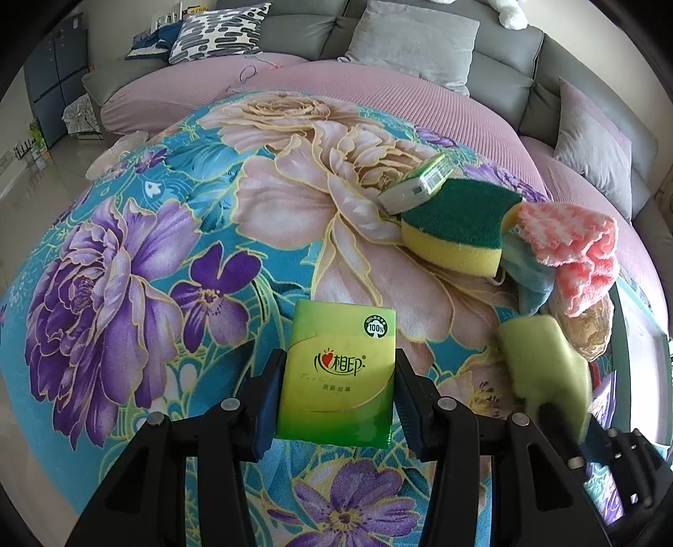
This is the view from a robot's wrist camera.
which is deeper the green tissue pack located at (340, 332) or the floral blanket located at (126, 252)
the floral blanket
farther from camera: the teal cloth located at (525, 269) or the point at (483, 130)?
the point at (483, 130)
how far away is the small packet located at (416, 184) from the camera in this shot
~17.3 cm
Checking: how far is the point at (521, 456) from my camera right now?
~4.8 cm
At what distance from the camera does the point at (395, 356) appear?
~11.0 cm
Determine the distance from the floral blanket located at (126, 252) to the green tissue pack located at (340, 332).
~18.3 cm
Not the pixel distance, the real one: how far is the teal cloth located at (525, 269) from the small packet located at (416, 184)?
~10.3 cm
The point at (512, 307) is how far from the camera?
~17.6 cm
